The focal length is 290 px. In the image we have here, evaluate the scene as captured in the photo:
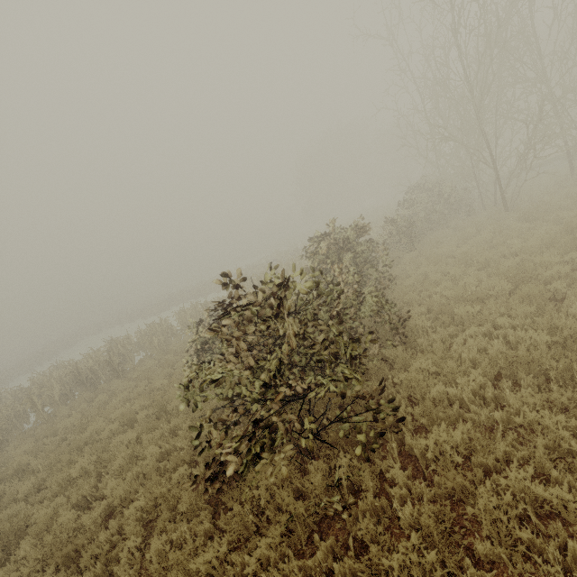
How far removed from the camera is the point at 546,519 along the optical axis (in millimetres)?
3363

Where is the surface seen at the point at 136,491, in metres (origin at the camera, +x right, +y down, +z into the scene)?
(-3.40, 4.55, 6.46)

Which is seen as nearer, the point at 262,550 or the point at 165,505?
the point at 262,550

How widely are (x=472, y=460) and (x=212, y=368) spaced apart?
4.13m

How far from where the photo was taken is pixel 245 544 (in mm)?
4168

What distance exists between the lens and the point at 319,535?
4215 millimetres

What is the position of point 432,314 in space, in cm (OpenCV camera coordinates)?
(402, 72, 806)

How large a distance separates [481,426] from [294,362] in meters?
3.25

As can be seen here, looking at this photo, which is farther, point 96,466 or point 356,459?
point 96,466

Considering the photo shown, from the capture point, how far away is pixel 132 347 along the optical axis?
19.9m

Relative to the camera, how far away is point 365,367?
6535mm

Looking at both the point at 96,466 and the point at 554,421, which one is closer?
the point at 554,421

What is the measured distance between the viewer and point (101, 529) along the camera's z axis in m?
6.06

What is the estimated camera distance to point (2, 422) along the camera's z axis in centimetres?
1290

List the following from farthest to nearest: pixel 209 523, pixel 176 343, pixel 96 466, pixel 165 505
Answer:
pixel 176 343 > pixel 96 466 > pixel 165 505 > pixel 209 523

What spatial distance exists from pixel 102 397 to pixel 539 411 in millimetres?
14722

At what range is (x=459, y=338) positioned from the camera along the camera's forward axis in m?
6.58

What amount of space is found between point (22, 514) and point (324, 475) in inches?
305

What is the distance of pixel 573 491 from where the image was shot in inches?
128

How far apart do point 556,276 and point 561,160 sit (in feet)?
68.7

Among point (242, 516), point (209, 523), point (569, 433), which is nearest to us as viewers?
point (569, 433)
